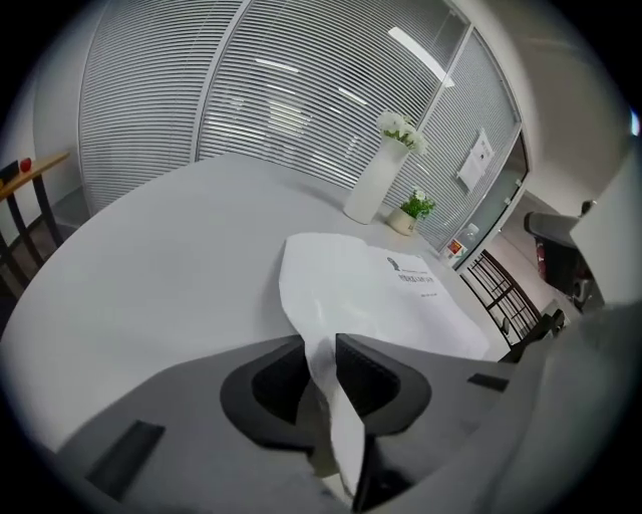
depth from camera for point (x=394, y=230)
Point (x=394, y=230) sits about 0.551 m away.
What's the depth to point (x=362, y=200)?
Looks like 0.397 m.
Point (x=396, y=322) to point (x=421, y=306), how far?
I'd say 0.078 m.
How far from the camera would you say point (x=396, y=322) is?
0.162 m or so.
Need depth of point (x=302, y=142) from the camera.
I'd estimate 0.659 m.
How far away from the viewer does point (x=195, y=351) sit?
Looks like 0.080 m.
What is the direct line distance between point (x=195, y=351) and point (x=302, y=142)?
~0.881 m
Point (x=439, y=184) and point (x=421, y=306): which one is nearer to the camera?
That's point (x=421, y=306).
